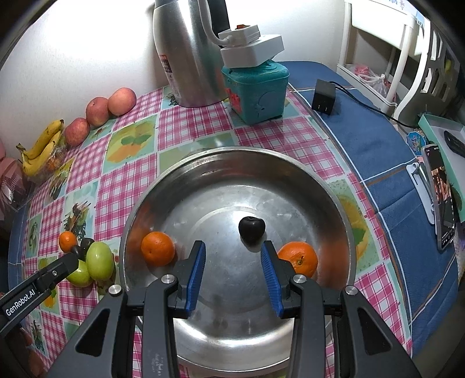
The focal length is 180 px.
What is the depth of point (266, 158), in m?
0.185
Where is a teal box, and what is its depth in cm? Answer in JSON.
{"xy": [255, 91], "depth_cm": 19.5}
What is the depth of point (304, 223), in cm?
17.6
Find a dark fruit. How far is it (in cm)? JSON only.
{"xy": [250, 226], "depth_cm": 16.2}
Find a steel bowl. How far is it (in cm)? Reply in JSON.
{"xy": [234, 333], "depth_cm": 13.6}
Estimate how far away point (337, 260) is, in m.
0.138
